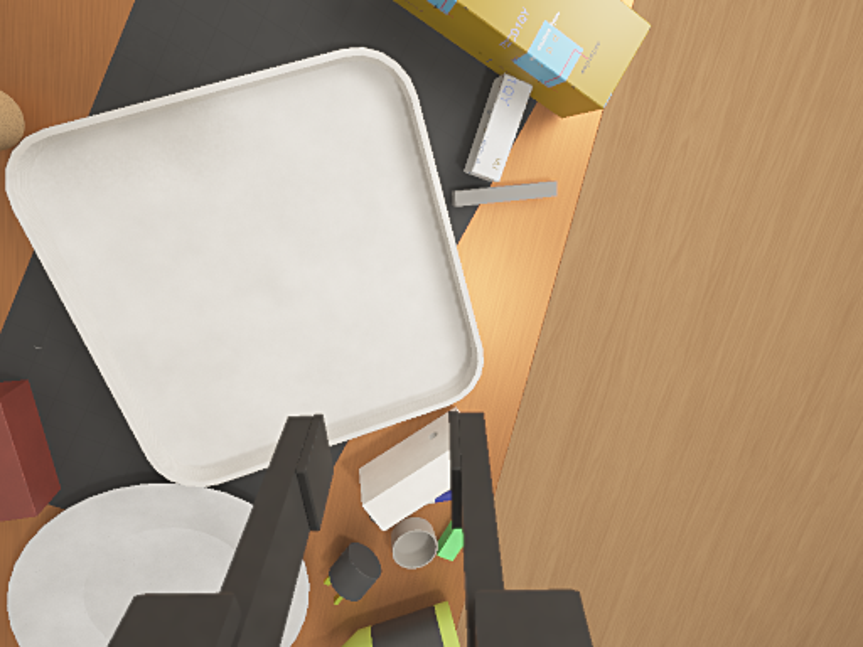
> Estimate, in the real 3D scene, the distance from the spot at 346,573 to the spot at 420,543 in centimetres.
8
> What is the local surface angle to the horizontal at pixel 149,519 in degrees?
16
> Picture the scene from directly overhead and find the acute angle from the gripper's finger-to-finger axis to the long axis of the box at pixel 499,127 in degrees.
69
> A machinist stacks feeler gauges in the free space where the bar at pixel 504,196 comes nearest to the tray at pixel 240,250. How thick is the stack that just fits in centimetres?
1
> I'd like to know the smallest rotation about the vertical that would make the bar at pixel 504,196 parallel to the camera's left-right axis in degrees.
5
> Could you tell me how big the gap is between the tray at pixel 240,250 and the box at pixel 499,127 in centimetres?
3
